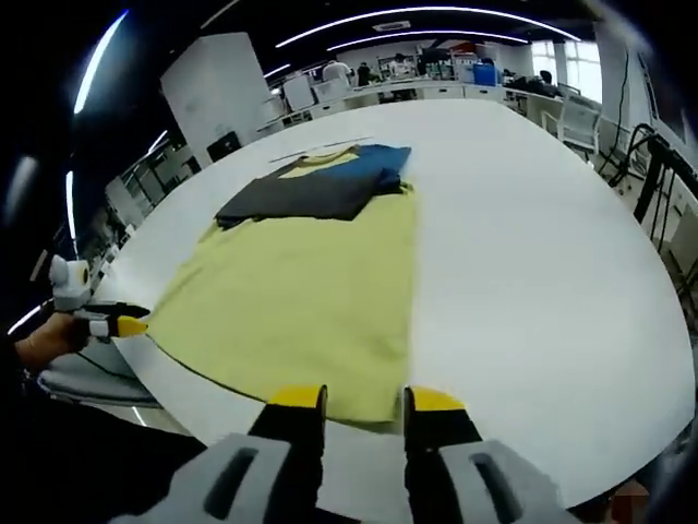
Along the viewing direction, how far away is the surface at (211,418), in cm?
12.7 cm

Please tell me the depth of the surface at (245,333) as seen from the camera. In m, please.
0.175 m

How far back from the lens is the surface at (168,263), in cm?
33.2 cm

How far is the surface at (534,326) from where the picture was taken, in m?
0.116 m

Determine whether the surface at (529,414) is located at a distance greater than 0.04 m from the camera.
Yep

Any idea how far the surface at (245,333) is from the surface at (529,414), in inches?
8.4 in

